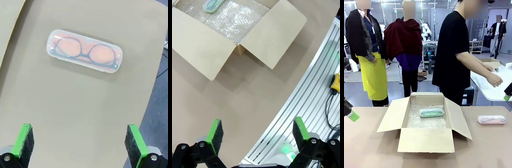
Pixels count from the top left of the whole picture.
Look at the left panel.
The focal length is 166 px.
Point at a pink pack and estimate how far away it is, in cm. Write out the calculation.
Position in the image: (85, 56)
Edges: (47, 40), (121, 62)
Span in the image = sqrt((121 - 47)^2 + (62 - 40)^2) = 77 px
Actual span: about 16.8 cm
Depth = focal length * actual span / span in the image = 166 * 16.8 / 77 = 36.2 cm
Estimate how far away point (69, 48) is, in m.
0.349
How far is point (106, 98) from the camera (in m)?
0.369
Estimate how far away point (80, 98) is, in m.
0.368
